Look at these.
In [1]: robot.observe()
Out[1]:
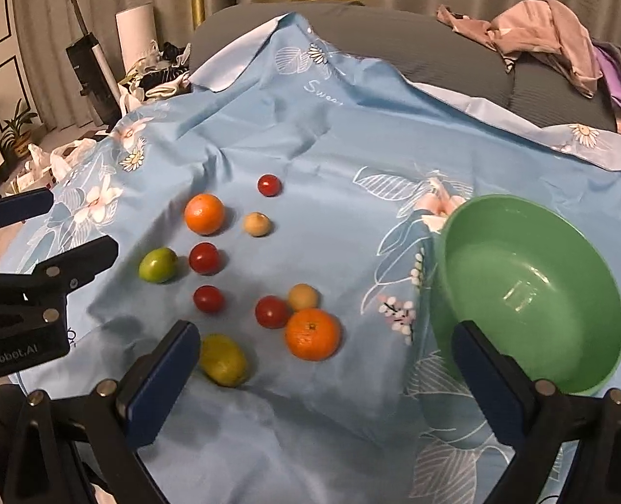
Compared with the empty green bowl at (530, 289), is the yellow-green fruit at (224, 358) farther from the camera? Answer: no
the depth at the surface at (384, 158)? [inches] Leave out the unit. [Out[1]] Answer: 15.9
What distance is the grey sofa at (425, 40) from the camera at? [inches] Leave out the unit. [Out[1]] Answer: 18.0
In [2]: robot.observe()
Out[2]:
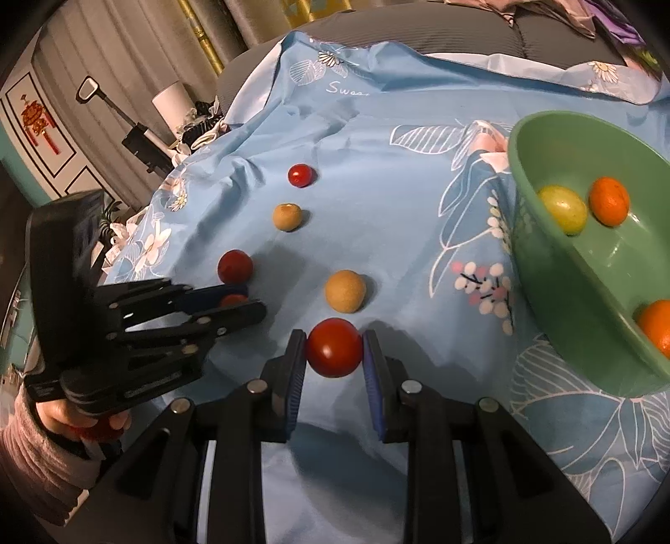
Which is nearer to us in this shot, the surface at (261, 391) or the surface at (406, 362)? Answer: surface at (261, 391)
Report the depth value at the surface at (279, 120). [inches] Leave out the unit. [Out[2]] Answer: 17.0
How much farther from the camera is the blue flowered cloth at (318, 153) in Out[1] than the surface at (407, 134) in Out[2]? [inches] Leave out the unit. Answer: 6.7
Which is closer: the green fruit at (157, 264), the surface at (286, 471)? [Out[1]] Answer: surface at (286, 471)
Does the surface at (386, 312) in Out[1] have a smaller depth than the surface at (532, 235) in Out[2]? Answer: no
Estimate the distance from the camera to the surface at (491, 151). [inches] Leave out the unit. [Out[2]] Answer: 6.8
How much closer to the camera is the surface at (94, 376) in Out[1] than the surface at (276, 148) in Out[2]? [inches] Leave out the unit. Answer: 3.9
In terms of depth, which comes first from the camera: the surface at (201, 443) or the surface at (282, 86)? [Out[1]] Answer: surface at (201, 443)
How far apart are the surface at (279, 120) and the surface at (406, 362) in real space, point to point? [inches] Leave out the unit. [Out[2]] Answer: 19.1
